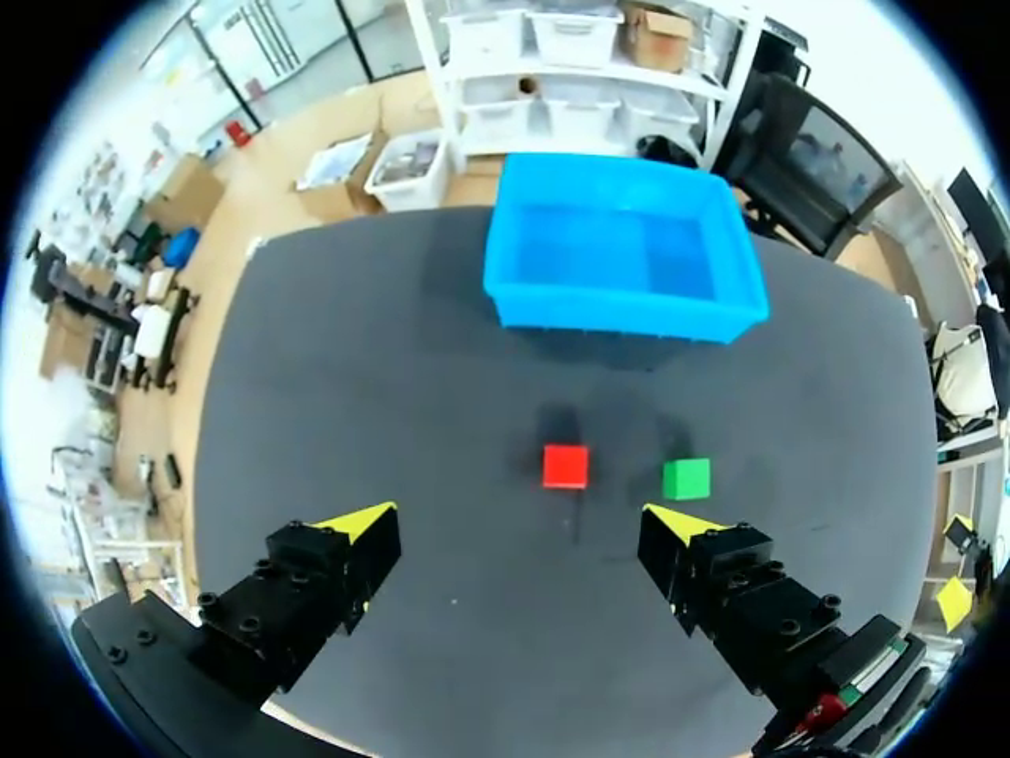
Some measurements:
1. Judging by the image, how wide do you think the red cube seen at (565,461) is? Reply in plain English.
The red cube seen at (565,461) measures 3.2 centimeters across.
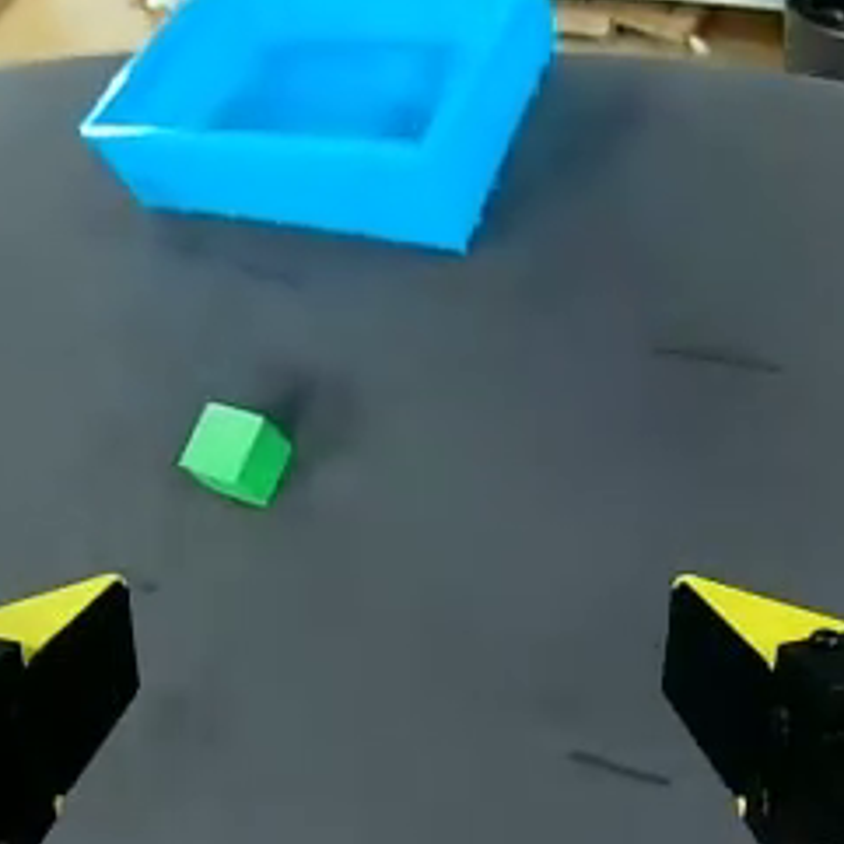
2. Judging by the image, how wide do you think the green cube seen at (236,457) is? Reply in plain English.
The green cube seen at (236,457) measures 4.0 centimeters across.
